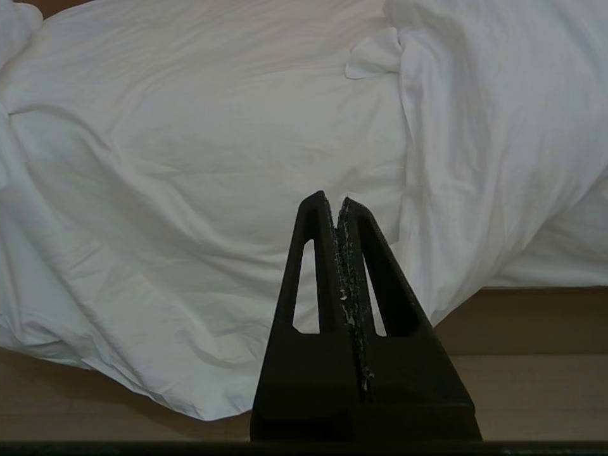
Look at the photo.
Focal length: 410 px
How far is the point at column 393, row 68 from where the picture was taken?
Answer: 564 mm, roughly.
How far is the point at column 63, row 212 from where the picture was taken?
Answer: 554 mm, roughly.
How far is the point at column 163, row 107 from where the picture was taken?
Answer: 556 mm, roughly.
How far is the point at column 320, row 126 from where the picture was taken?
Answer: 533 mm, roughly.
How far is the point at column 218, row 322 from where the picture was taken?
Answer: 579 mm, roughly.
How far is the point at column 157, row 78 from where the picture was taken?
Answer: 606 mm, roughly.
